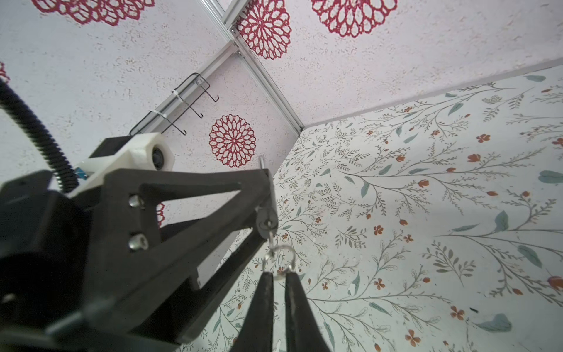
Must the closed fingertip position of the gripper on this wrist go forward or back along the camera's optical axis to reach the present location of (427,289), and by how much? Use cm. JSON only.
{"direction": "forward", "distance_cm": 14.8}

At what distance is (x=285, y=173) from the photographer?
64.6cm

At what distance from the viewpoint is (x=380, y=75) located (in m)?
0.52

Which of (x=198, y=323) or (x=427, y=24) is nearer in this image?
(x=198, y=323)

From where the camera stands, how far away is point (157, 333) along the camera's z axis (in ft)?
0.29

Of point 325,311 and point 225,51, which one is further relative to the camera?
point 225,51

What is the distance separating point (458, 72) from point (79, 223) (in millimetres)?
624

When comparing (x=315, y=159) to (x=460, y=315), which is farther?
(x=315, y=159)

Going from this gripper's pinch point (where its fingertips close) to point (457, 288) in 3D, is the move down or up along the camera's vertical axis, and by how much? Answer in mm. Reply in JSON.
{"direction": "down", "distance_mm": 76}

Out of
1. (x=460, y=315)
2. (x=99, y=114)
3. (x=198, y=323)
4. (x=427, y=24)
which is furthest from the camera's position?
(x=99, y=114)

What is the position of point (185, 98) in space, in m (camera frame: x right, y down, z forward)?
(-0.266, -0.194, 0.558)

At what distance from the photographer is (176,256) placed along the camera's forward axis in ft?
0.25

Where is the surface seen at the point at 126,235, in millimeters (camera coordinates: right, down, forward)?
(-59, 23, 76)

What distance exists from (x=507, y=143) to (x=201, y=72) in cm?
68.2

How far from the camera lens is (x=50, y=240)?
0.07m

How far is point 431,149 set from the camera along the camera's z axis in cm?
35.9

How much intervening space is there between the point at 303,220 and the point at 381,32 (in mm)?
440

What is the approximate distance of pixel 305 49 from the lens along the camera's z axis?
0.57m

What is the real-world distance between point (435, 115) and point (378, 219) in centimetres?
24.3

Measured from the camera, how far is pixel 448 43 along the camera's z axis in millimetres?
402

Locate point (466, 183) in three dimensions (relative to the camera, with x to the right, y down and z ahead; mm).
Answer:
(273, 16, 288)

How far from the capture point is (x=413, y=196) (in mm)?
327

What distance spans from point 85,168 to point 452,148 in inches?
18.70

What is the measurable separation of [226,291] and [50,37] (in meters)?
0.65

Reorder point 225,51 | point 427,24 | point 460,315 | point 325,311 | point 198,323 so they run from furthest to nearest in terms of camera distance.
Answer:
point 225,51, point 427,24, point 325,311, point 460,315, point 198,323

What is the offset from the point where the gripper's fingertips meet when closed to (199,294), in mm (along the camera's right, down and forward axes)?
(-43, 13, 14)

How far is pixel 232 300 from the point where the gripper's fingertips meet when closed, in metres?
0.43
